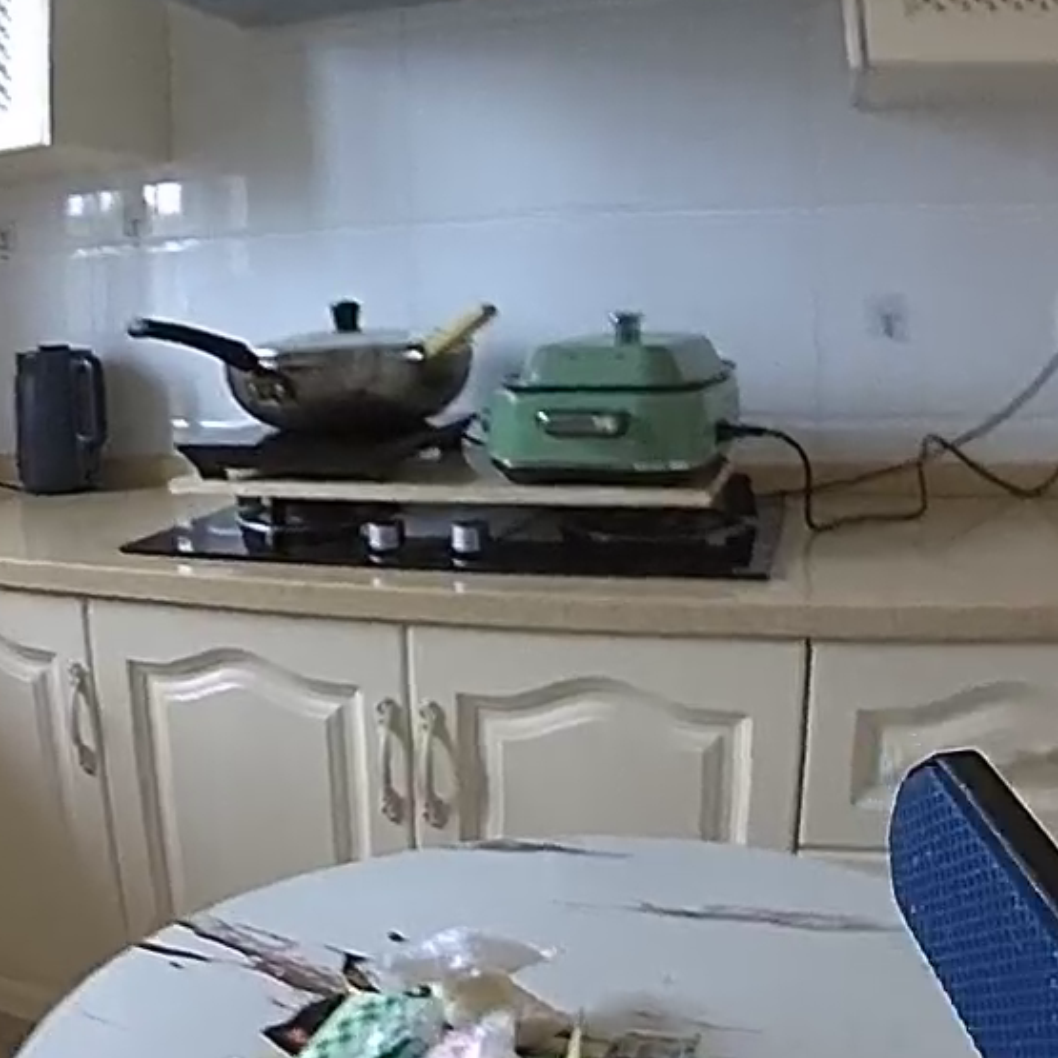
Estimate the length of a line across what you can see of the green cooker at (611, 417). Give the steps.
Actual size ≈ 18.1 cm
Edges: (611, 319), (611, 479)
Apparent size = 479 - 319 = 160 px
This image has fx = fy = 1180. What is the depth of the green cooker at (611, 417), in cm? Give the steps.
Distance from the camera = focal length × actual size / apparent size = 1180 × 18.1 / 160 = 133.5 cm
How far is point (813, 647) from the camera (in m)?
1.079
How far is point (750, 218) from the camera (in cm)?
162.3
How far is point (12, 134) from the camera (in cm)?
171.5
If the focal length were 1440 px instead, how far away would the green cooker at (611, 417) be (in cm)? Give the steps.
Distance from the camera = focal length × actual size / apparent size = 1440 × 18.1 / 160 = 162.9 cm
